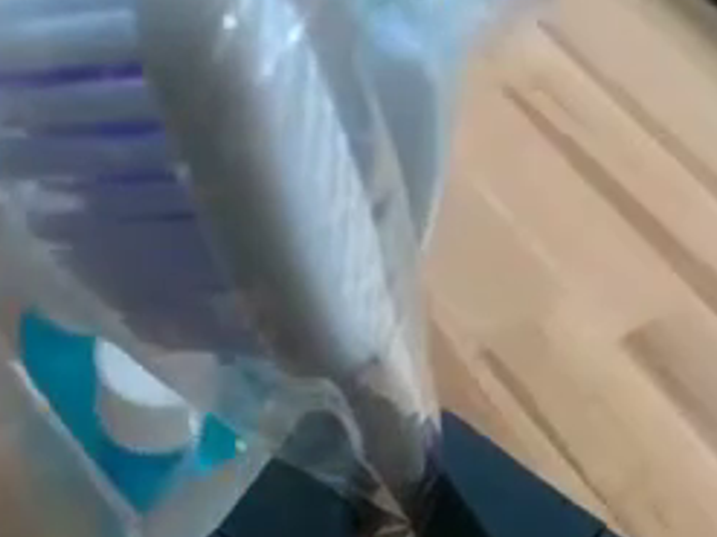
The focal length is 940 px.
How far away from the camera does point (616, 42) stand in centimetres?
42.4

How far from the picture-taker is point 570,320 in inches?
12.82

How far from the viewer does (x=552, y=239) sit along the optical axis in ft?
1.14

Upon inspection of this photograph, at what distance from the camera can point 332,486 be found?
8.4 cm

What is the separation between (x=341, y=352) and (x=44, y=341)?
0.393ft

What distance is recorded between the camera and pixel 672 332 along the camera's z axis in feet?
1.09

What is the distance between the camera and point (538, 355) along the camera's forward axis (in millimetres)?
315

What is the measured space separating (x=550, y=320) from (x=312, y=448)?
0.24 metres

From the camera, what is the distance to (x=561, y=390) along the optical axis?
308 mm

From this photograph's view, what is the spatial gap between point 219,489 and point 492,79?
255 mm

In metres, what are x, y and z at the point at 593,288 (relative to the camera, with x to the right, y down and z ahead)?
(0.082, 0.007, 0.337)

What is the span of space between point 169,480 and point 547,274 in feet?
0.62

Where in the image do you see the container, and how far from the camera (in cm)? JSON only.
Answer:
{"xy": [114, 407], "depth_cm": 17.6}

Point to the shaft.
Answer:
(277, 169)

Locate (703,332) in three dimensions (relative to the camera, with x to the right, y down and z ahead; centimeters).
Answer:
(12.0, 2.2, 33.6)

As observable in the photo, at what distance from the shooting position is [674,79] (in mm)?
417
